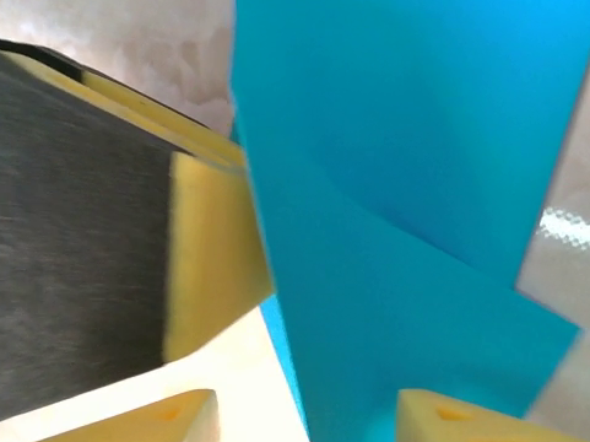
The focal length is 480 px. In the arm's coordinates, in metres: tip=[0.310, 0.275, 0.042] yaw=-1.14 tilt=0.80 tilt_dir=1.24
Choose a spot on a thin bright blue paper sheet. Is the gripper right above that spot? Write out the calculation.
Thin bright blue paper sheet: at (410, 62)
Where the gripper would land: (393, 376)
Gap right in the picture: about 0.008 m
Gap up in the picture: about 0.079 m
Picture right, in the arm's axes = (cos(yaw), sin(yaw)) = (cos(-1.14), sin(-1.14)) = (0.418, -0.909)
Picture up, in the arm's axes = (-sin(yaw), cos(yaw)) = (0.909, 0.418)
Move = gap right * picture right + gap up * picture up = 0.008 * (0.418, -0.909) + 0.079 * (0.909, 0.418) = (0.075, 0.026) m
Target = tip + move = (0.310, 0.275) + (0.075, 0.026) = (0.385, 0.301) m
Length of the move = sqrt(0.075^2 + 0.026^2) = 0.079 m
Lined up (within 0.02 m)? 0.079 >= 0.02, so no
